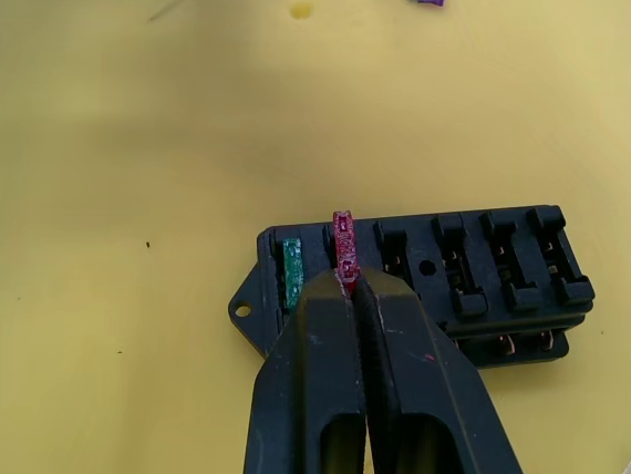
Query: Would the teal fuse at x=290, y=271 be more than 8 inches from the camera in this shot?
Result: no
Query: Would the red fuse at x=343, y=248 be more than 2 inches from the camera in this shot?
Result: yes
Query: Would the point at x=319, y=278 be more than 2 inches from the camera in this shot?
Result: yes
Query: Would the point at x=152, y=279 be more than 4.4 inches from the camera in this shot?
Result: yes
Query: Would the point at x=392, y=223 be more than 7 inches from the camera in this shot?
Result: no
